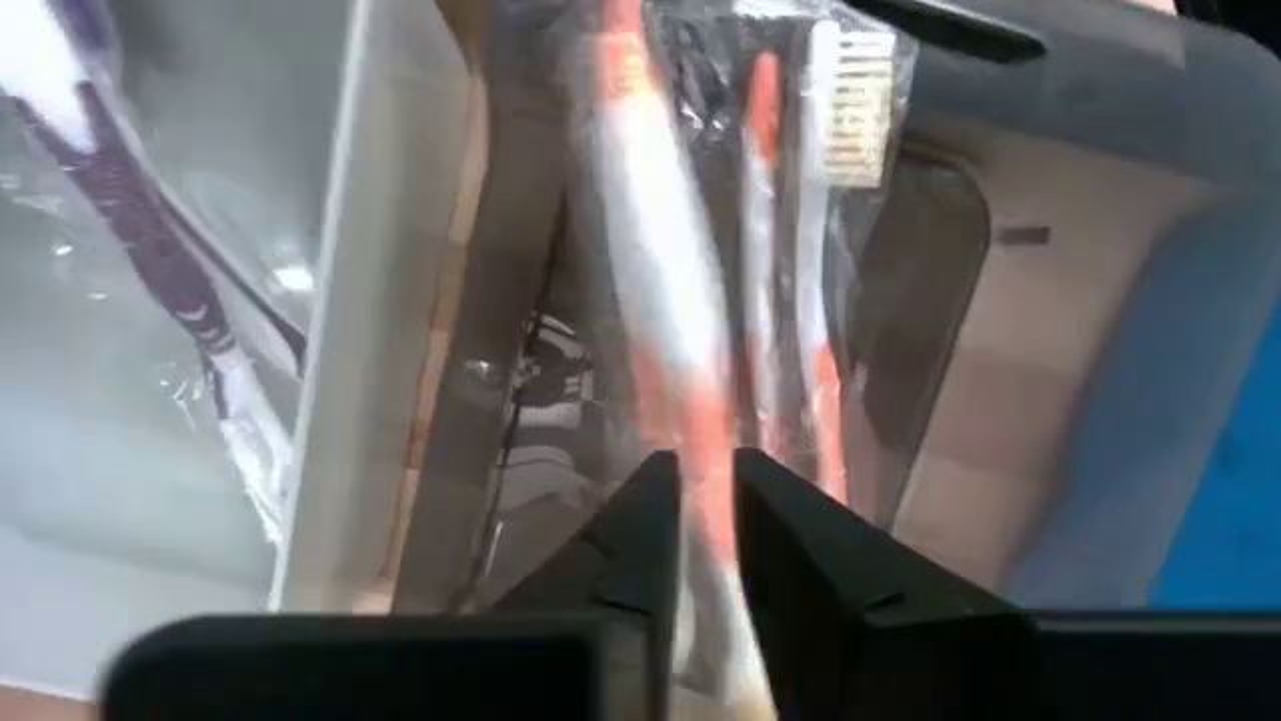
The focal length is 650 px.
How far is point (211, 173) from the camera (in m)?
0.18
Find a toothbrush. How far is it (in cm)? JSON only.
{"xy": [655, 223], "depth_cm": 12.1}
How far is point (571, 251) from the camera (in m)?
0.18
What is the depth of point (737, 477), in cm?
9.7
